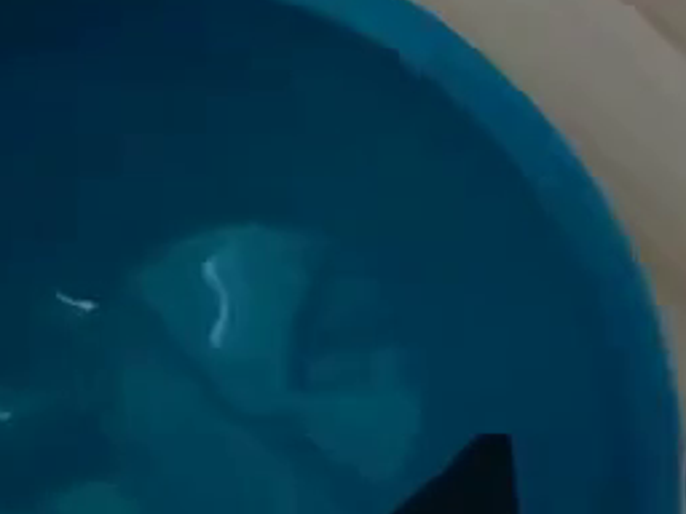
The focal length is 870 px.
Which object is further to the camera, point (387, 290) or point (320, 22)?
point (387, 290)

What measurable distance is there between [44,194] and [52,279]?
17 mm

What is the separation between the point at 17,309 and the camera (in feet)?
0.554

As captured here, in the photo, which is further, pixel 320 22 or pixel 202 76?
pixel 202 76

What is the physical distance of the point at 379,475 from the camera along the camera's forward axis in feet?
0.541

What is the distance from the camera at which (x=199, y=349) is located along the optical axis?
170mm

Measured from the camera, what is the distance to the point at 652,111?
17.3 centimetres

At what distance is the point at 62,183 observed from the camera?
16.1 centimetres

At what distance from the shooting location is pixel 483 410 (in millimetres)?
152

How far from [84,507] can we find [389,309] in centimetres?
6.9

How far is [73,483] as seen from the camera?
0.172 m

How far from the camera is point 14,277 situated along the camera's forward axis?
0.167 meters

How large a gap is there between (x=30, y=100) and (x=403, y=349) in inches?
2.88

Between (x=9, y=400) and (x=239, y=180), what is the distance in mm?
59

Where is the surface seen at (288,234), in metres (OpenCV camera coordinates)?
(-0.009, -0.004, 0.164)

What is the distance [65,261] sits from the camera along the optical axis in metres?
0.168

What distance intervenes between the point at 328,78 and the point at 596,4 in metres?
0.070

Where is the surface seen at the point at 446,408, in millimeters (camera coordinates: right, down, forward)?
(19, 28, 158)

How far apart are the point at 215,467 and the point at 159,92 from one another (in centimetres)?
7.0

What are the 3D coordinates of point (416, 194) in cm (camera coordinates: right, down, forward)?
(1.3, -1.0, 14.9)
